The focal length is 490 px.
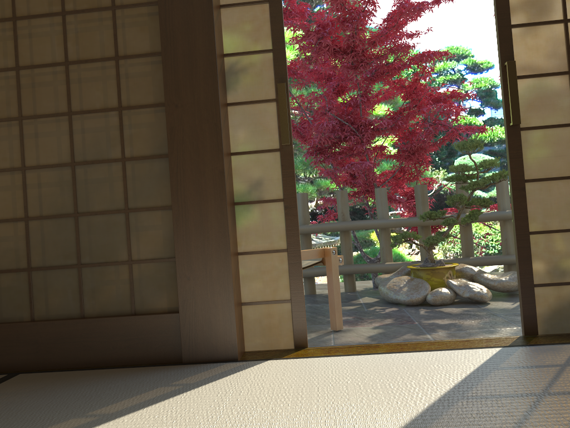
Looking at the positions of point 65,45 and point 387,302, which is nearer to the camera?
point 65,45

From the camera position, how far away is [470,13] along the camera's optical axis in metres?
8.40

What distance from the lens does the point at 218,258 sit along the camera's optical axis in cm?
227

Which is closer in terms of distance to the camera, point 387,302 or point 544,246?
point 544,246

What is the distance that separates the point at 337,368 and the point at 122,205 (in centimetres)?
127

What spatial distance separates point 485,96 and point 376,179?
4.06 meters

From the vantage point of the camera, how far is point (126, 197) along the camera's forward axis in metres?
2.40

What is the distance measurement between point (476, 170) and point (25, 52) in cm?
341

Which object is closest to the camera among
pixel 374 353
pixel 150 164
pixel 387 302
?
pixel 374 353

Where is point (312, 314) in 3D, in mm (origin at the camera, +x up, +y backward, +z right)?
(-784, -3854, 215)

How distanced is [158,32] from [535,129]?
188 cm

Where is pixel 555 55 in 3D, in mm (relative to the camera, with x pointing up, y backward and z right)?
(759, -2367, 1299)

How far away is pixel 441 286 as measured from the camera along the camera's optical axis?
4.16m

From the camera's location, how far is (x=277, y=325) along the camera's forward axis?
2.44 metres

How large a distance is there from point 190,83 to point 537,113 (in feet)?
5.43

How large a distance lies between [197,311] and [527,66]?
1.95 m

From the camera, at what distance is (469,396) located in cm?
159

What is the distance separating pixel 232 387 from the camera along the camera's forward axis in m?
1.86

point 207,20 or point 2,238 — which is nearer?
point 207,20

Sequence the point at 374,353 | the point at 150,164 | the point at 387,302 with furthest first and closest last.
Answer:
the point at 387,302
the point at 150,164
the point at 374,353

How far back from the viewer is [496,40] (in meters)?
8.29

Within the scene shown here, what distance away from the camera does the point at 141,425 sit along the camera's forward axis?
1.55 metres

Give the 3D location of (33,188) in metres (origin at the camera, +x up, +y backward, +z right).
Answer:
(0.13, -2.44, -1.24)
